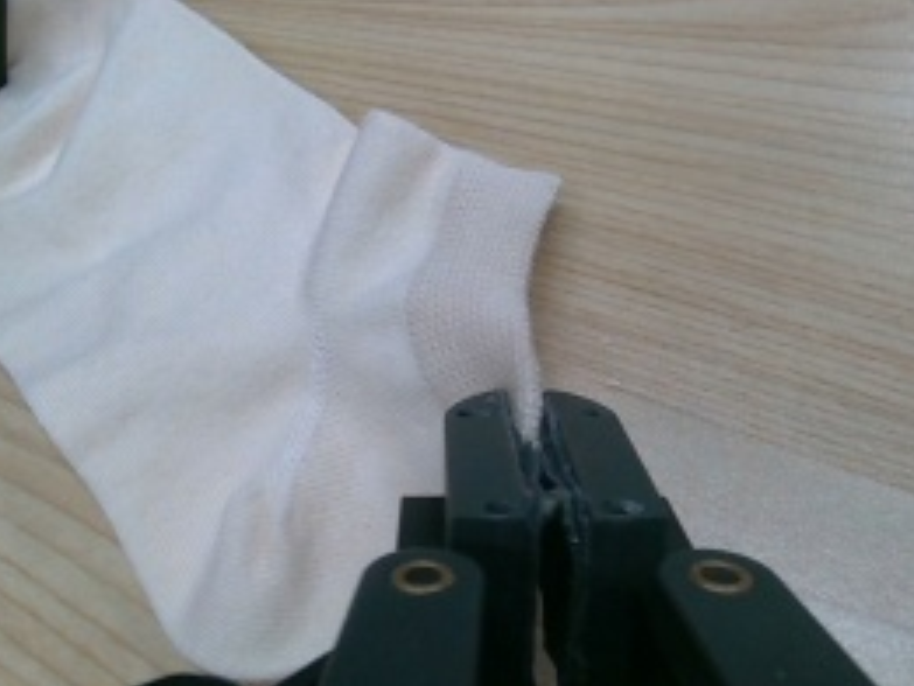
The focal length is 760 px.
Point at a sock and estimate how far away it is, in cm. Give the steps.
Pixel: (232, 267)
Edges: (36, 416), (435, 142)
Apparent size = sqrt((435 - 36)**2 + (416 - 142)**2) = 484 px
Actual size ~ 8.9 cm
Depth = focal length * actual size / apparent size = 760 * 8.9 / 484 = 14.0 cm
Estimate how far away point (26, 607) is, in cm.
12.5
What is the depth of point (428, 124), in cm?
15.0
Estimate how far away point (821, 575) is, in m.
0.10
